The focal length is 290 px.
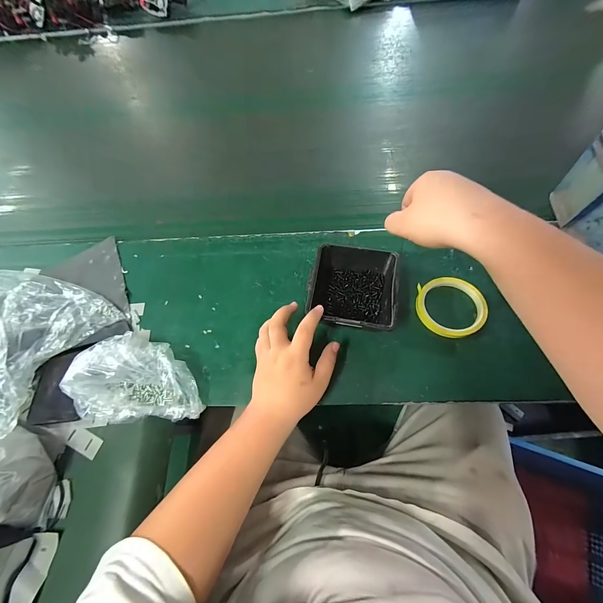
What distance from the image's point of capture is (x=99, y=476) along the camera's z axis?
37.4 cm

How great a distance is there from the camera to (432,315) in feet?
1.422

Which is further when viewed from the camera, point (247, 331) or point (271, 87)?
point (271, 87)

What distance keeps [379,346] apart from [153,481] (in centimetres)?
35.2

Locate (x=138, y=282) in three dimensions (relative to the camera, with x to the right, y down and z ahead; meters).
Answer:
(-0.278, -0.032, 0.495)

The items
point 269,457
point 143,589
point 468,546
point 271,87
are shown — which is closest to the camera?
point 143,589

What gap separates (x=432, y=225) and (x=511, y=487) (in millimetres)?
433

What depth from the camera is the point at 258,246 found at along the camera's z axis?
0.511m

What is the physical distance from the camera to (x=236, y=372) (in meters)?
0.420

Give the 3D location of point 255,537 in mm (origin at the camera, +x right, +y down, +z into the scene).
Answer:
(-66, 340, 416)

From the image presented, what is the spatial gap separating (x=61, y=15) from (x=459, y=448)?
1.551 metres

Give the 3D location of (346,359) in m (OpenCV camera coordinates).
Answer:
(0.065, 0.084, 0.420)

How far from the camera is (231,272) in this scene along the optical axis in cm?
48.8

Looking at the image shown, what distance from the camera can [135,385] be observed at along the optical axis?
41.2 centimetres

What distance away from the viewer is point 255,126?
2.426 ft

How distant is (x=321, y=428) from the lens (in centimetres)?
107.7

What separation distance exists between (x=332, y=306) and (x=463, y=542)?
36.0 centimetres

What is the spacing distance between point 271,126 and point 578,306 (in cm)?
76.0

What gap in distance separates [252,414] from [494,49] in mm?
1242

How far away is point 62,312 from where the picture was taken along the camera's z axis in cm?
45.4

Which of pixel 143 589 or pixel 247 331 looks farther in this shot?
pixel 247 331

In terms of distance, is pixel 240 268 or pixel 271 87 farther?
pixel 271 87

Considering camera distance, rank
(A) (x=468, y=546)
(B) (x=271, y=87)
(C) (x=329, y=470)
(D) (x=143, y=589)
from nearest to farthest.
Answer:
(D) (x=143, y=589), (A) (x=468, y=546), (C) (x=329, y=470), (B) (x=271, y=87)
